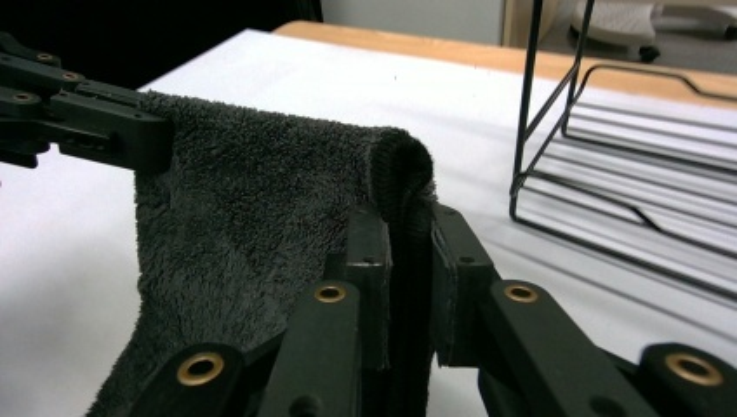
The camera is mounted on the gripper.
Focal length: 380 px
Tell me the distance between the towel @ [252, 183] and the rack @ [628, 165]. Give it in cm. 27.4 cm.
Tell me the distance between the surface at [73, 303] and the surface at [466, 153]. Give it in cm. 32.1 cm.
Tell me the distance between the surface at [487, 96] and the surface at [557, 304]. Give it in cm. 34.2 cm.
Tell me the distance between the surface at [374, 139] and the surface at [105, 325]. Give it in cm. 25.7 cm.
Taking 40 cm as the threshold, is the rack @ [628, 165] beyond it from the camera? No.
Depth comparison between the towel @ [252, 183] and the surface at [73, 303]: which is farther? The surface at [73, 303].
